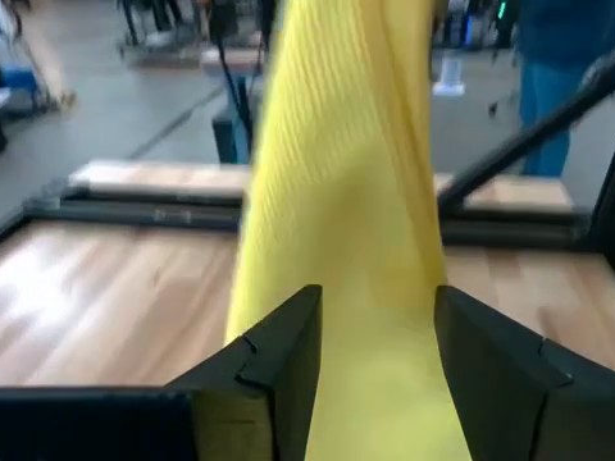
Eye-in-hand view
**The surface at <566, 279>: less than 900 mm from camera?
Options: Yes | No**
Yes

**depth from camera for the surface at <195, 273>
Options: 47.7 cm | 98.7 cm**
47.7 cm

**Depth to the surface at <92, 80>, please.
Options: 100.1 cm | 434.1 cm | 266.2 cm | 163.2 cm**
434.1 cm

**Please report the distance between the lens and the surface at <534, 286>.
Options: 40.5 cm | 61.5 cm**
40.5 cm

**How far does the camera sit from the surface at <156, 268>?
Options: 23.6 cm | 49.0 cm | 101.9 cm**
49.0 cm

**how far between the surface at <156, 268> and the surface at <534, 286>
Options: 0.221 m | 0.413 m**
0.413 m

